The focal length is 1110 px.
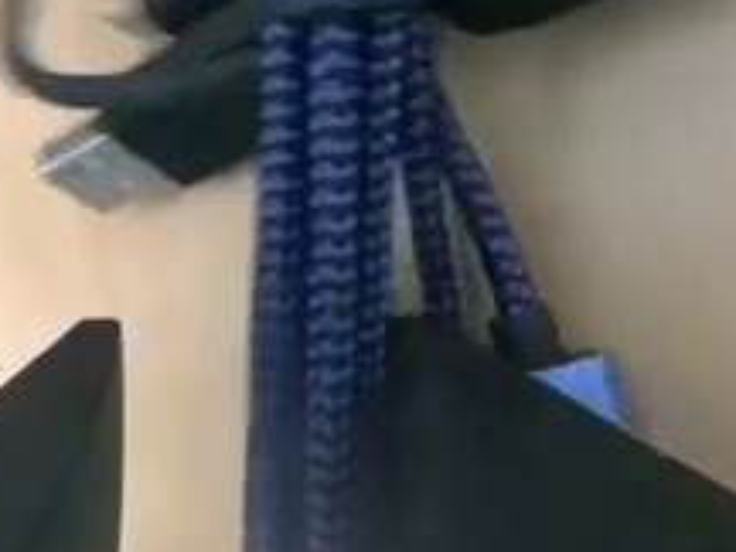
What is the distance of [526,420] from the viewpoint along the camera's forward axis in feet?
0.280

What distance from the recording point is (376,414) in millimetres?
110

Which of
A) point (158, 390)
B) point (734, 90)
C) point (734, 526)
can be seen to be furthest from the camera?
point (158, 390)

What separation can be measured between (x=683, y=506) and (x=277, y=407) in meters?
0.044

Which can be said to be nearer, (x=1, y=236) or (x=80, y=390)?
(x=80, y=390)

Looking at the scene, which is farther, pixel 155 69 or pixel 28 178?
pixel 28 178

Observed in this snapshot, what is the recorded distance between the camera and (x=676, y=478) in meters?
0.078

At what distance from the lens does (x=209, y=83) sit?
0.116 meters

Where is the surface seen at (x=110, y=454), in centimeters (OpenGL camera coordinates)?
(-2.0, -1.4, -8.6)

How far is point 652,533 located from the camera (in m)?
0.071

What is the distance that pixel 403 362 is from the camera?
10.3 centimetres

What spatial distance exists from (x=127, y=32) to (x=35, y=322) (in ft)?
0.140

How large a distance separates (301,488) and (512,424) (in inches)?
1.30

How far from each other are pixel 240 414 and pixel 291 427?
0.025 m

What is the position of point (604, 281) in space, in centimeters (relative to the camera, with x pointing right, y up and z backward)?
(2.1, 0.0, -10.9)

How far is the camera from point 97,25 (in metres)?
0.139

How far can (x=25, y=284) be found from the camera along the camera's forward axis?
0.490 ft
